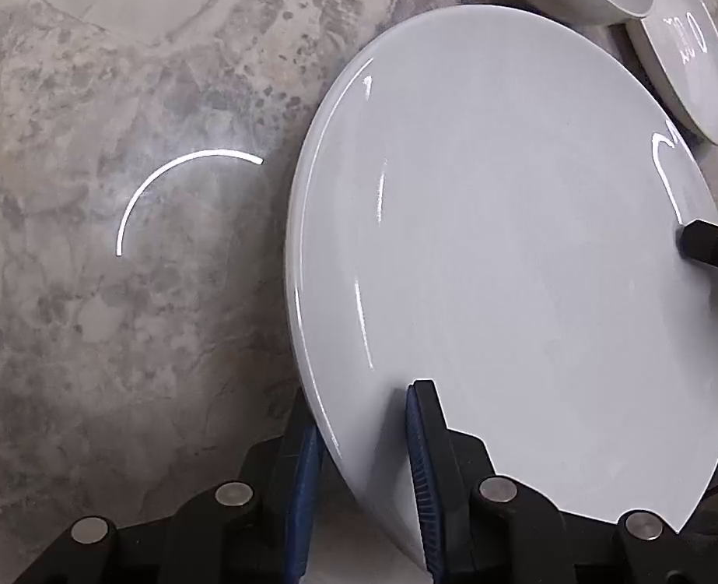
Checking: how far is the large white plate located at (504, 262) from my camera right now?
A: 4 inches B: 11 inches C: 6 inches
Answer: C
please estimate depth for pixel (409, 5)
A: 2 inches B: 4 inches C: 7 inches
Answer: C
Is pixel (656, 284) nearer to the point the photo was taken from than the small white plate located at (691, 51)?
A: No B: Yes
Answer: B
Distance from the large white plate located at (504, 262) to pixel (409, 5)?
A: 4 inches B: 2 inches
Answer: A
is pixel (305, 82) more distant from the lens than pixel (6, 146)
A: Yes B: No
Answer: A
